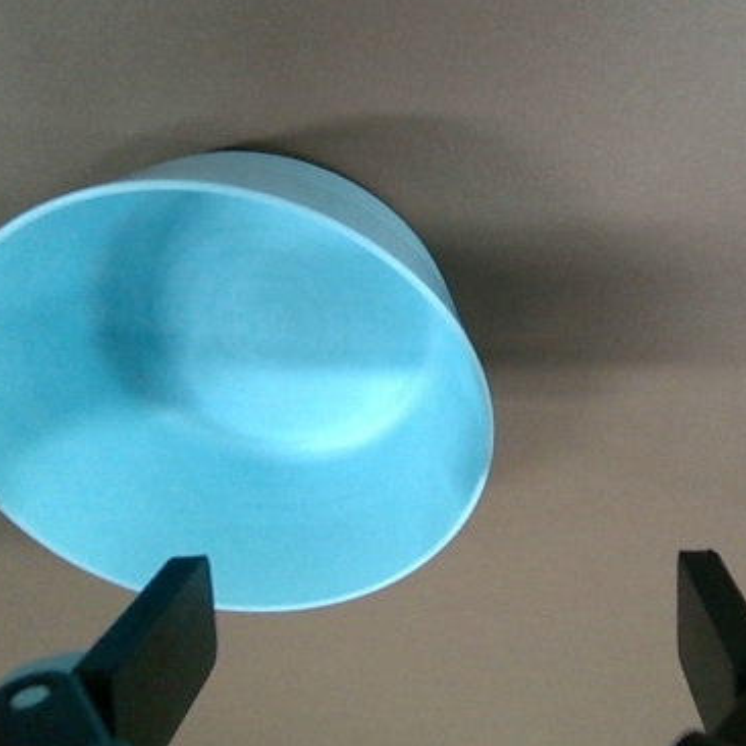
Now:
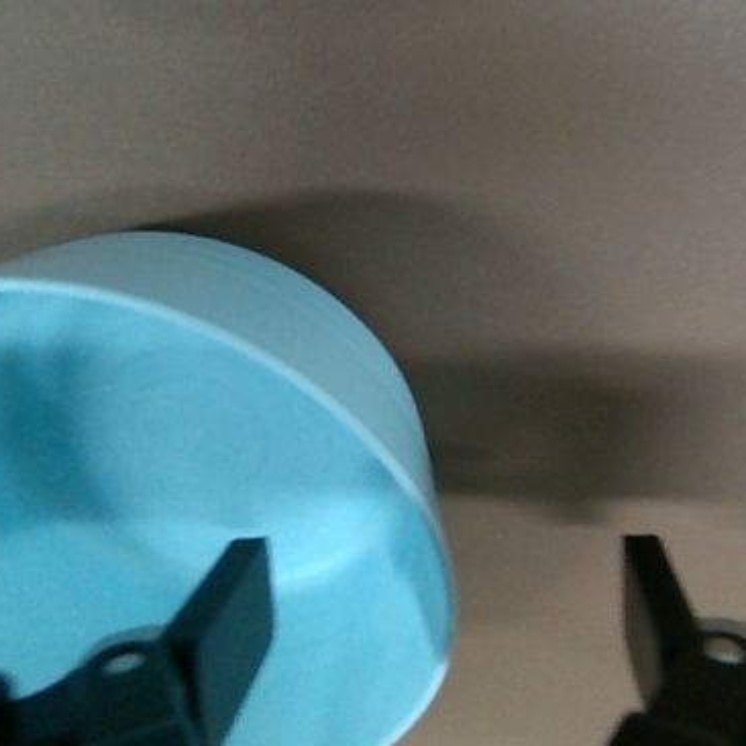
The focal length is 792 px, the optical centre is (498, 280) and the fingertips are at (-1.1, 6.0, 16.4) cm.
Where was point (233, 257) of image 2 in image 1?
[296, 167]
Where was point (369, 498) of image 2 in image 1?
[408, 372]
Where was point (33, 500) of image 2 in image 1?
[127, 385]
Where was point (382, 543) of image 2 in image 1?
[417, 410]
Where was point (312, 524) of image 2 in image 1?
[358, 398]
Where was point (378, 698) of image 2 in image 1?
[412, 529]
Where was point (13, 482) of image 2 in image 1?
[110, 370]
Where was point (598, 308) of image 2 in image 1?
[598, 203]
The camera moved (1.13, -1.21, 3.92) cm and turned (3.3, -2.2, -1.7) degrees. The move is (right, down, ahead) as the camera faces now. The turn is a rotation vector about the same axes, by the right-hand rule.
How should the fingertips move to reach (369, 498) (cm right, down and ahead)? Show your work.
Same point in image 1: (408, 372)
Lens distortion: small
With the camera's turn undone = (408, 372) rotated by (-3.3, 2.2, 1.7) degrees = (435, 416)
Shift in y = 416 - 498 = -82 px
Pixels from centre = 416 - 280 = 136 px
Depth = (focal length × move down - pixels from centre × move ahead) / shift = (792 × (-1.21) - 136 × 3.92) / (-82) = (-958.32 - 533.12) / (-82) = -1491.44 / (-82) = 18.2 cm
Right of the camera = (x - centre x) × depth / focal length = (369 - 498) × 18.2 / 792 = -3.0 cm
Down from the camera = (y - centre y) × depth / focal length = (498 - 280) × 18.2 / 792 = 5.0 cm
From the fingertips = (right, down, depth) - fingertips = (-3.0, 5.0, 18.2) - (-1.1, 6.0, 16.4) = (-1.9, -1.0, 1.8) cm
Between the fingers? no
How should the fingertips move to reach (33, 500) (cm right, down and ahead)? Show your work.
Same point in image 1: (127, 385)
Lens distortion: small
With the camera's turn undone = (127, 385) rotated by (-3.3, 2.2, 1.7) degrees = (157, 419)
Shift in x = 157 - 33 = 124 px
Pixels from centre = 157 - 498 = -341 px
Depth = (focal length × move right - pixels from centre × move ahead) / shift = (792 × 1.13 - (-341) × 3.92) / 124 = (894.96 - (-1336.72)) / 124 = 2231.68 / 124 = 18.0 cm
Right of the camera ≈ -10.7 cm
Down from the camera ≈ 5.1 cm
From the fingertips = (right, down, depth) - fingertips = (-10.7, 5.1, 18.0) - (-1.1, 6.0, 16.4) = (-9.6, -0.9, 1.6) cm
Between the fingers? no
